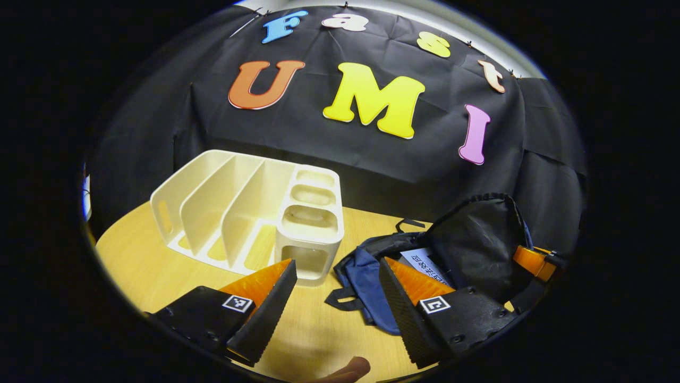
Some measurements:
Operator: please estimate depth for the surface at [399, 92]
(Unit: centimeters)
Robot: It's 47.8 centimeters away.
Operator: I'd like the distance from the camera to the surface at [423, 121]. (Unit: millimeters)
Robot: It's roughly 515 millimeters from the lens.
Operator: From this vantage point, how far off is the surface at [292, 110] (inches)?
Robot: About 20.1 inches.
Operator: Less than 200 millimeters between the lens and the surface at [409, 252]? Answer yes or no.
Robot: no
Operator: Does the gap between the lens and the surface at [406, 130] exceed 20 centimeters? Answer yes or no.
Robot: yes
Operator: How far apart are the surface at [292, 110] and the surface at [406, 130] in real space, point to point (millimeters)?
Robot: It's about 415 millimeters.
